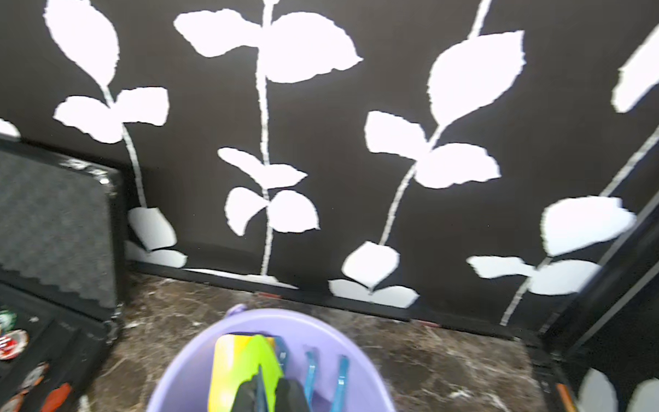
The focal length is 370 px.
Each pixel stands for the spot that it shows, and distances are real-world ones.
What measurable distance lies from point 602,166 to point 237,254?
0.496 metres

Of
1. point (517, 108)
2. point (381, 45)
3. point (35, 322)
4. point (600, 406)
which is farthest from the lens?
point (600, 406)

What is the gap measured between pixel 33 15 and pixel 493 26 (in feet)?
1.648

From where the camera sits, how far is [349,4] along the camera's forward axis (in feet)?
1.207

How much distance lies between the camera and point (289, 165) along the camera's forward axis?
493 mm

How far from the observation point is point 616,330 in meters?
0.588

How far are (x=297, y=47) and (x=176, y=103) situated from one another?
0.555ft

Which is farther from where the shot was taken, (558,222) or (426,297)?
(426,297)

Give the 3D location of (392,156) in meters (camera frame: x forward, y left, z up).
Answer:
(0.480, -0.075, 0.059)

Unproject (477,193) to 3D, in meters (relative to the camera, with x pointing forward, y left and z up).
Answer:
(0.512, -0.183, 0.017)

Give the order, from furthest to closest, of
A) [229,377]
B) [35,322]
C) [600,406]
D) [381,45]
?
[600,406] > [35,322] > [381,45] > [229,377]

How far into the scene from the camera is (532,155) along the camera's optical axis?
1.560 ft

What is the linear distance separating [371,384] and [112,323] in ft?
1.175

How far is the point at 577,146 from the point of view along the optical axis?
0.468 metres

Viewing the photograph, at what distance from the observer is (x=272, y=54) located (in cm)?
39.9

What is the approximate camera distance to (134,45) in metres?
0.389

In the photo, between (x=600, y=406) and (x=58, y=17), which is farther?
(x=600, y=406)

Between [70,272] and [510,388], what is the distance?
2.085 feet

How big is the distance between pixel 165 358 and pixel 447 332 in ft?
1.394

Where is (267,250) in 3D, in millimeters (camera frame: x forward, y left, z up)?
(596, 104, -67)

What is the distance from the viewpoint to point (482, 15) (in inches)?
14.83

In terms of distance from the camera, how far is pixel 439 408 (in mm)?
535

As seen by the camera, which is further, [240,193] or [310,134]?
[240,193]
